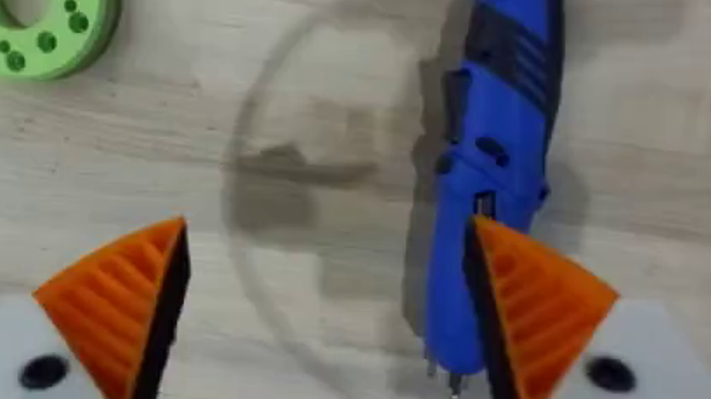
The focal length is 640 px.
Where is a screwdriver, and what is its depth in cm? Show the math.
Pixel: (493, 127)
Endpoints: (435, 172), (547, 185)
Apparent size = √((547 − 435)² + (185 − 172)²) = 113 px
Physical size ≈ 5.3 cm
Depth = focal length × physical size ÷ apparent size = 640 × 5.3 ÷ 113 = 30.0 cm
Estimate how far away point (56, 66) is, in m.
0.314
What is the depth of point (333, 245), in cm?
34.7
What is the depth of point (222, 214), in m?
0.347
